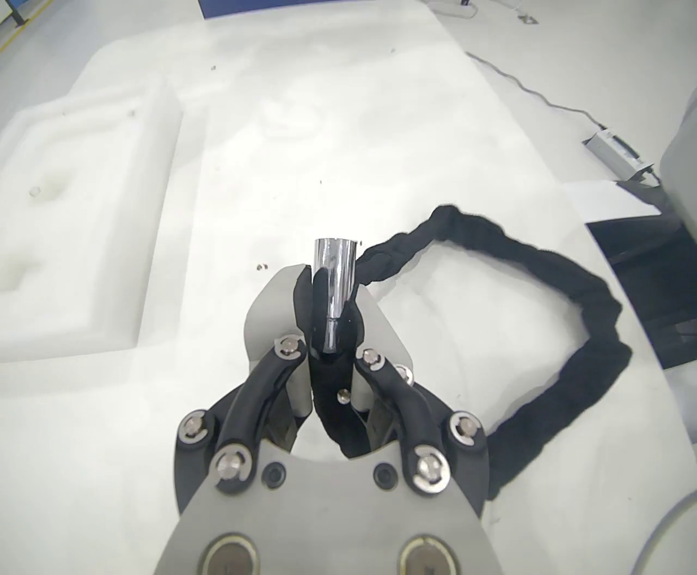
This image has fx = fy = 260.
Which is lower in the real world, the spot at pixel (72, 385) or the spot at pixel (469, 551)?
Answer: spot at pixel (72, 385)
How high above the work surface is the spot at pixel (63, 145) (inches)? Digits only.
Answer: 1.1
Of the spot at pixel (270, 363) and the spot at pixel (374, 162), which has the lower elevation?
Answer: spot at pixel (374, 162)
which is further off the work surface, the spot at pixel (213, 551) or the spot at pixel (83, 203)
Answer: spot at pixel (213, 551)
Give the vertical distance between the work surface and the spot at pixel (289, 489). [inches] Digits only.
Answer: 4.7
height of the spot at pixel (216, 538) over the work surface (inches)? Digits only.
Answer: 4.9
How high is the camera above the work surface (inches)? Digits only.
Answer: 7.4
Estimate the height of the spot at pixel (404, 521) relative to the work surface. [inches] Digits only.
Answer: 4.7
